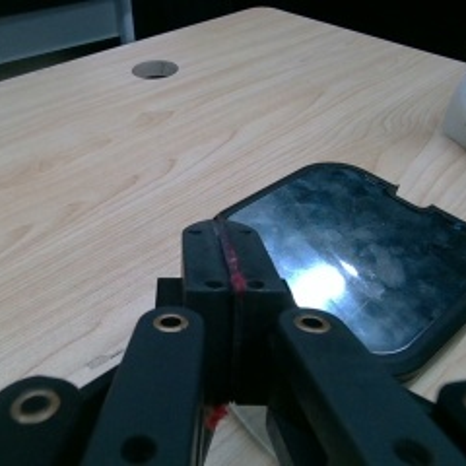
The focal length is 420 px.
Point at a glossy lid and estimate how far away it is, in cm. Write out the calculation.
Location: (364, 263)
Endpoints: (275, 184), (465, 322)
Size in the image = sqrt((465 - 275)**2 + (322 - 184)**2) = 235 px
Actual size ~ 7.5 cm
Distance from the camera = focal length * actual size / size in the image = 420 * 7.5 / 235 = 13.4 cm
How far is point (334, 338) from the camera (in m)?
0.067
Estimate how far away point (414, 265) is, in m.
0.131
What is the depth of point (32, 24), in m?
1.474
